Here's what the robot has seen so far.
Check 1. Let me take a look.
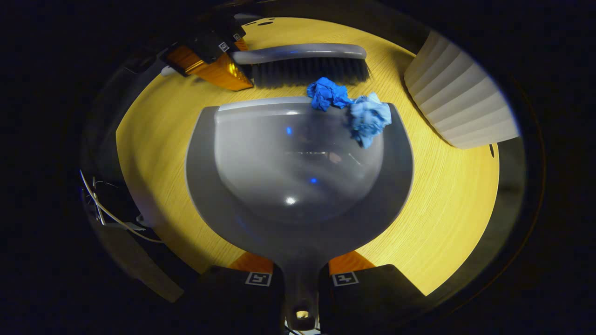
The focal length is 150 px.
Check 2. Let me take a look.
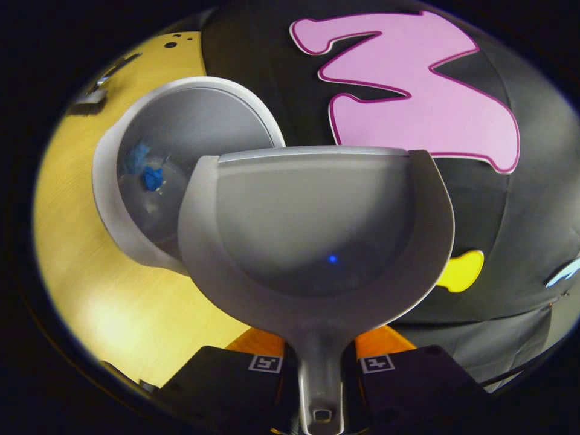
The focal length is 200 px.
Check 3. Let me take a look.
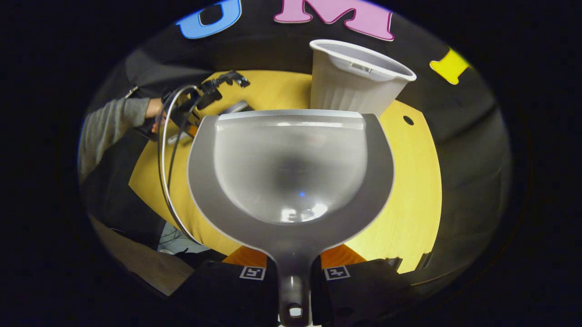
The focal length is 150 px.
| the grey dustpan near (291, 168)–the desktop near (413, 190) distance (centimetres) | 39.1 |
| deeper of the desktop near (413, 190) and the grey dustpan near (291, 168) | desktop |
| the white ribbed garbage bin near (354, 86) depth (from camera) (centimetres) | 18.7 |
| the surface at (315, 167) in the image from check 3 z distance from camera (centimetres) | 14.6 |
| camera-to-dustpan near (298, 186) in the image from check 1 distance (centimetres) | 14.9 |
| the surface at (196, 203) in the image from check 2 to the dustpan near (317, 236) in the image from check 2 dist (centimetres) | 10.1 |
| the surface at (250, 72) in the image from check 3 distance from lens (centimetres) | 56.6 |
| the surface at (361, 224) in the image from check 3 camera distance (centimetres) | 10.2 |
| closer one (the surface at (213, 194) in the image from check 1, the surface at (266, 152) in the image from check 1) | surface at (213, 194) in the image from check 1 |
